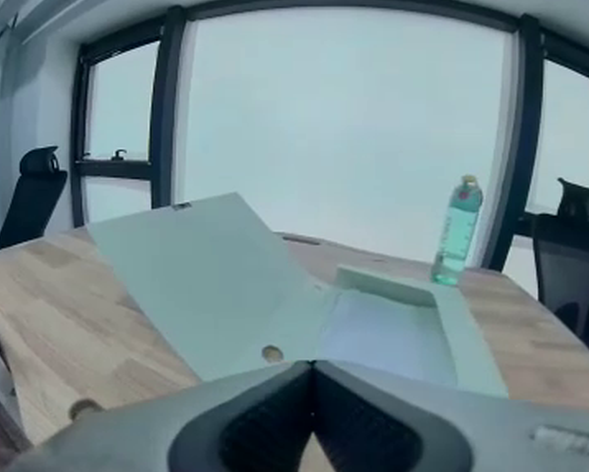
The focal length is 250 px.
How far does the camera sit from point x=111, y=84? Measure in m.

1.237 m

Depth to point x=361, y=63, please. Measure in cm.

88.1 cm

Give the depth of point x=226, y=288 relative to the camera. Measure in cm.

33.7 cm

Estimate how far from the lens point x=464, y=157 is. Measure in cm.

86.4 cm

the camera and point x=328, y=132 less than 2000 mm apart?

yes

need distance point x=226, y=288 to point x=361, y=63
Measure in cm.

103.0 cm

